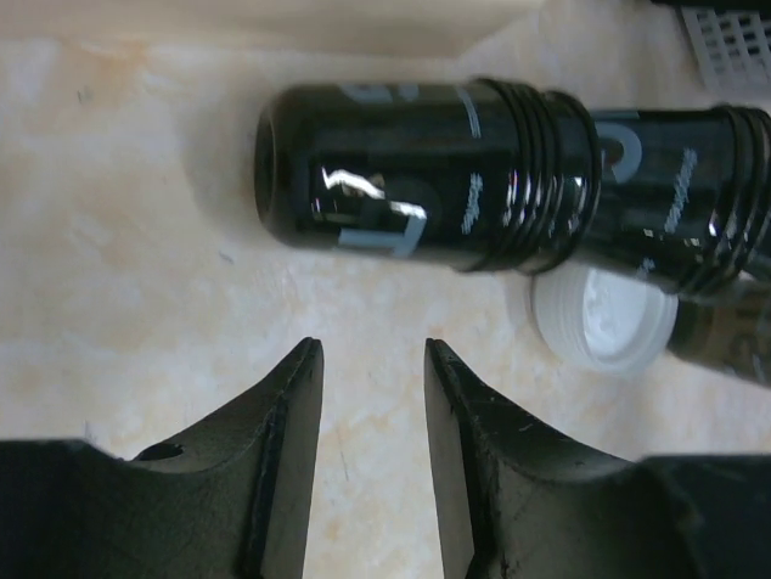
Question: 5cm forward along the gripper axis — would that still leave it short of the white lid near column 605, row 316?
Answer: yep

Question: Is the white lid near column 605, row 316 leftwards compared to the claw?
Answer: nope

